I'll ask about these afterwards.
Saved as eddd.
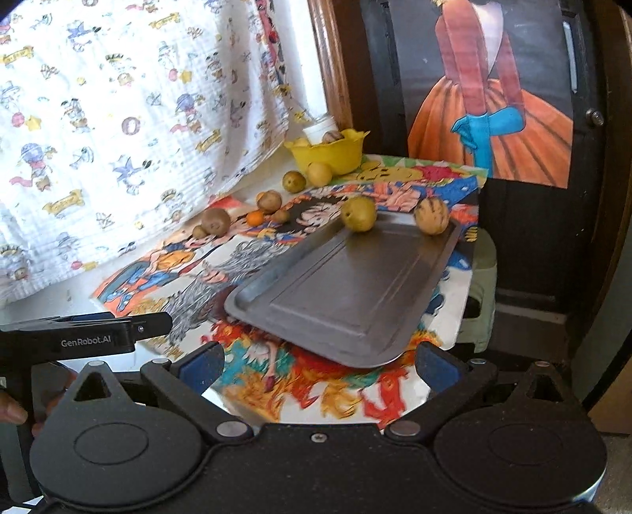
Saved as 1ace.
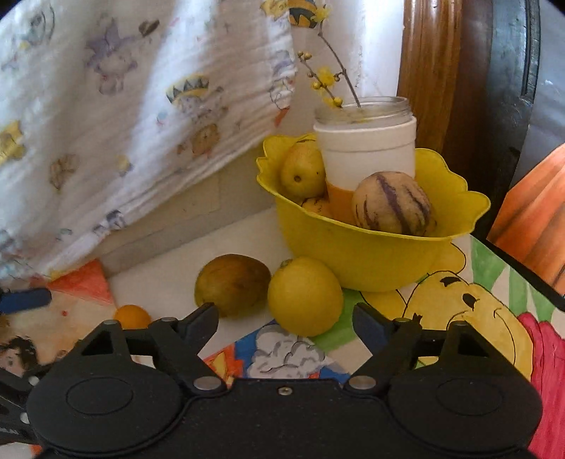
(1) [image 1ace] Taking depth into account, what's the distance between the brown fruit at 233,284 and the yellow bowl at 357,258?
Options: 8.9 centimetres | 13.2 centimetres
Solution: 8.9 centimetres
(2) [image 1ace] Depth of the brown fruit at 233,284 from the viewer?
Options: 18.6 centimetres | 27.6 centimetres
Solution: 18.6 centimetres
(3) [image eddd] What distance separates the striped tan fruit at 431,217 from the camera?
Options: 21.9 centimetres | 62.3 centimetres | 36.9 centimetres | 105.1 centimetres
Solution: 36.9 centimetres
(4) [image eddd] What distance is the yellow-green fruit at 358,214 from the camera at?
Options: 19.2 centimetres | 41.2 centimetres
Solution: 41.2 centimetres
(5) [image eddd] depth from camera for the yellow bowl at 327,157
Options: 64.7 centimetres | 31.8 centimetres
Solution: 64.7 centimetres
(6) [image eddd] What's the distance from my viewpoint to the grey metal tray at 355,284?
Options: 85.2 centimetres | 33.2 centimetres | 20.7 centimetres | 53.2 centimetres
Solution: 33.2 centimetres
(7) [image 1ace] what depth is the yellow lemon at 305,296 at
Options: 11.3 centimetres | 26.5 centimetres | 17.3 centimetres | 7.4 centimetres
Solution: 17.3 centimetres
